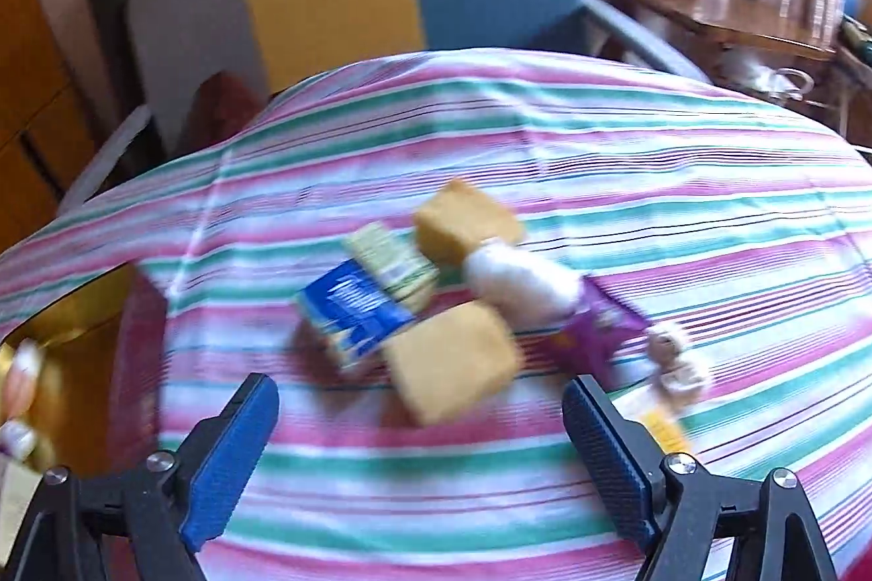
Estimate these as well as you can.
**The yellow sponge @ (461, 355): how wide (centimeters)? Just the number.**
7.1

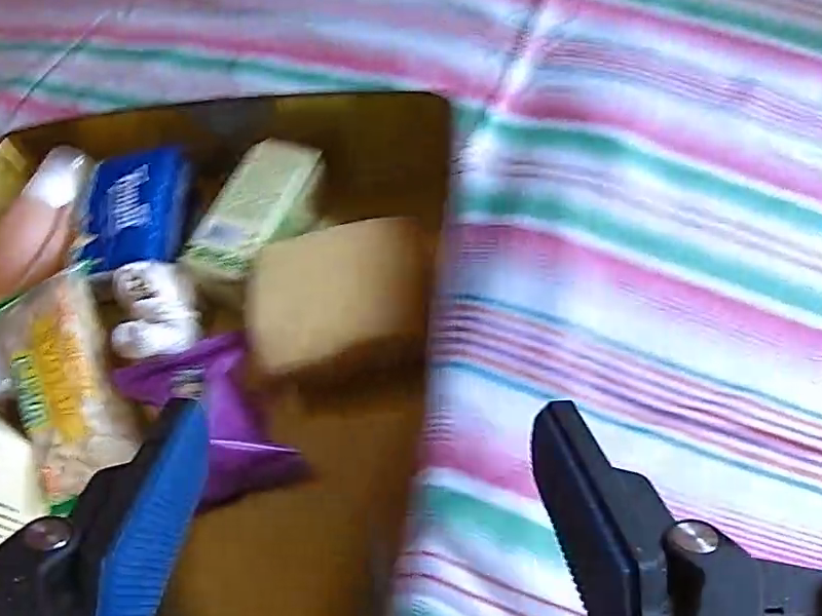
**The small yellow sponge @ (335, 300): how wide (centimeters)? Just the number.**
6.6

